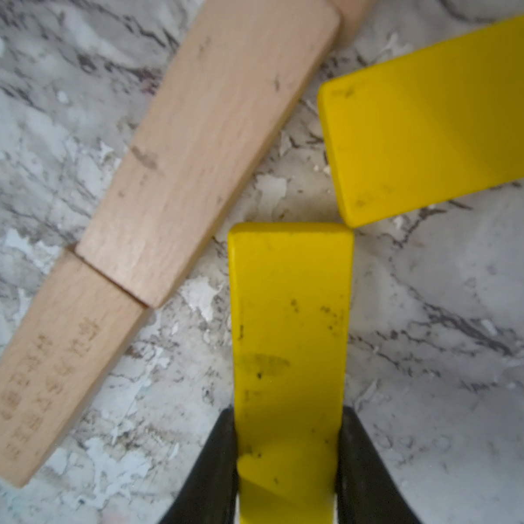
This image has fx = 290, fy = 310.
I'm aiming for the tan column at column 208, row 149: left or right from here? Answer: left
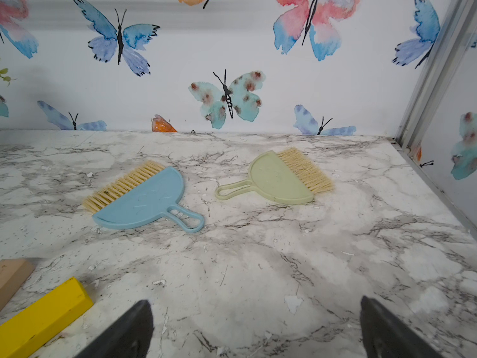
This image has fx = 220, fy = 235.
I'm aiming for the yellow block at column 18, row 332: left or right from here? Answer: left
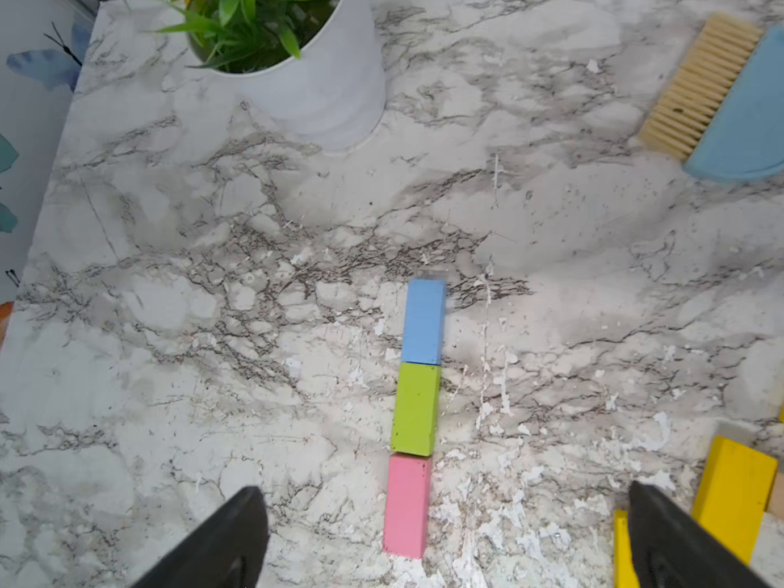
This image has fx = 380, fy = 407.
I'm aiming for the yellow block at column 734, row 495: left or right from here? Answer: right
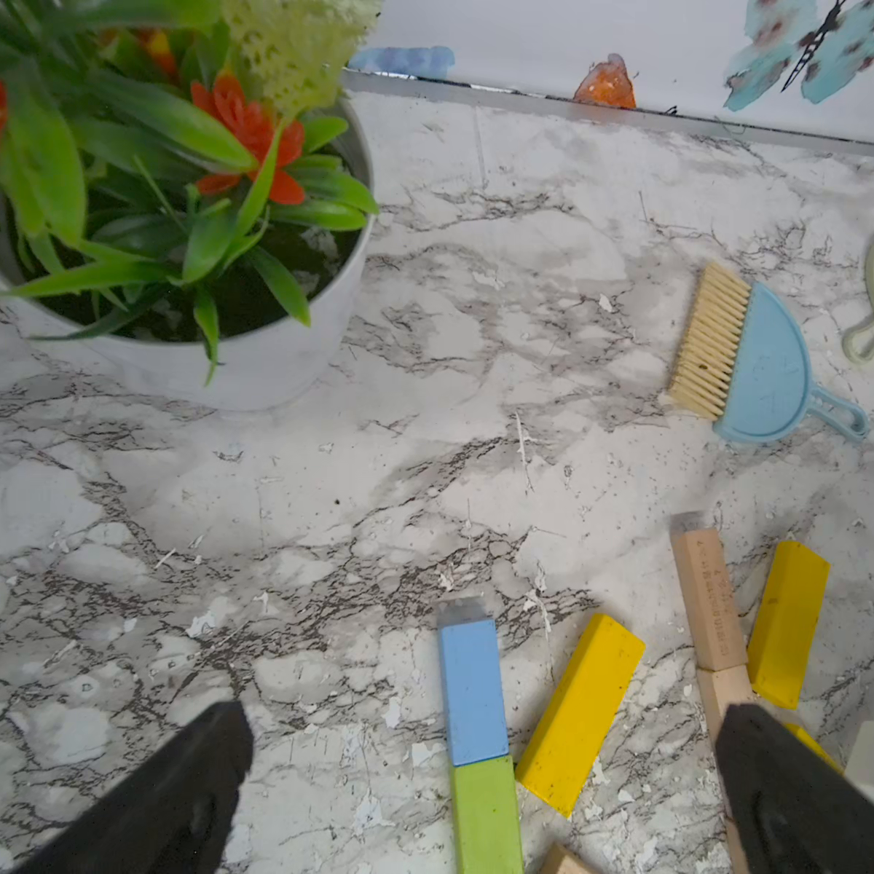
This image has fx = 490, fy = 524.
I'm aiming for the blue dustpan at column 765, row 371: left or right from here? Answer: right
